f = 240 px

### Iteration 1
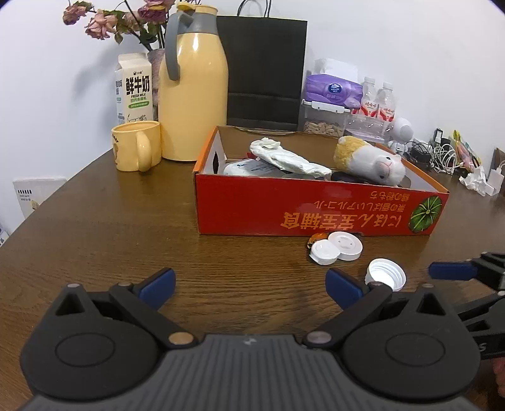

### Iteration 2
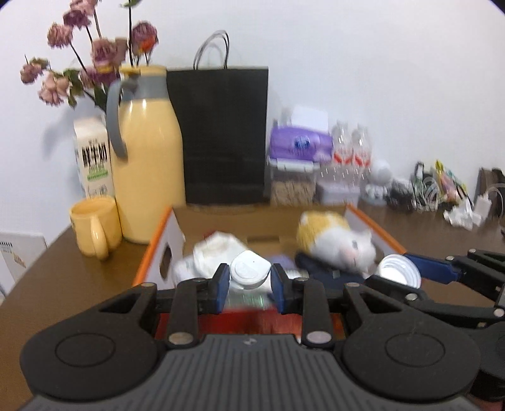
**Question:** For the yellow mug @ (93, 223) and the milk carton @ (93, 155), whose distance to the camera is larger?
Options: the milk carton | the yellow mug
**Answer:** the milk carton

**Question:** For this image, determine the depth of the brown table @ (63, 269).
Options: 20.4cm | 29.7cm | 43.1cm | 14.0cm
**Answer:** 29.7cm

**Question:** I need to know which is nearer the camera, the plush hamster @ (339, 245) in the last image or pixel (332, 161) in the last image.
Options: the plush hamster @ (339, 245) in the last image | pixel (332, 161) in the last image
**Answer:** the plush hamster @ (339, 245) in the last image

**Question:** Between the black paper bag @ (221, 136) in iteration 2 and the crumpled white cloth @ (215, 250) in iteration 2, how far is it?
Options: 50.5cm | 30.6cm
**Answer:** 30.6cm

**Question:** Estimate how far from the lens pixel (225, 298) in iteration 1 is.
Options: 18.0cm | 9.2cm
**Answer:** 18.0cm

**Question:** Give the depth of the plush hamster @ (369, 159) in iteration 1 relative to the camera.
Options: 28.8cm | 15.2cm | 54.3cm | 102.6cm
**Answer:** 28.8cm

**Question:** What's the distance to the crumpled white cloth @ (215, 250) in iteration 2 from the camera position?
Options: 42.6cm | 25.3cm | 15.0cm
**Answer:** 25.3cm

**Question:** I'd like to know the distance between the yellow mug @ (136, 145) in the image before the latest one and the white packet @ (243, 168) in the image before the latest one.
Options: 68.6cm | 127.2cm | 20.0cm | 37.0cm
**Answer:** 20.0cm

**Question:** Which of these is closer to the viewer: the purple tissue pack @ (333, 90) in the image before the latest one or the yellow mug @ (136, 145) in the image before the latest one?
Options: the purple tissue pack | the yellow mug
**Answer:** the yellow mug

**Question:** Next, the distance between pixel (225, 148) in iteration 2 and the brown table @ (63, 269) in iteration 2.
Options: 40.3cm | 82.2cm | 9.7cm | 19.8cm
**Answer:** 40.3cm

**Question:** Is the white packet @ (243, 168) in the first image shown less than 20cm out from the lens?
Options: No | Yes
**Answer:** No

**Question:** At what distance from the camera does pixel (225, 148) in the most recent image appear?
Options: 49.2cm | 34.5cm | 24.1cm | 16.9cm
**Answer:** 49.2cm

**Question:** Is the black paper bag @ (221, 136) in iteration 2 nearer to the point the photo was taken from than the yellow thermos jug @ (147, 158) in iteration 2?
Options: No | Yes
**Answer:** No

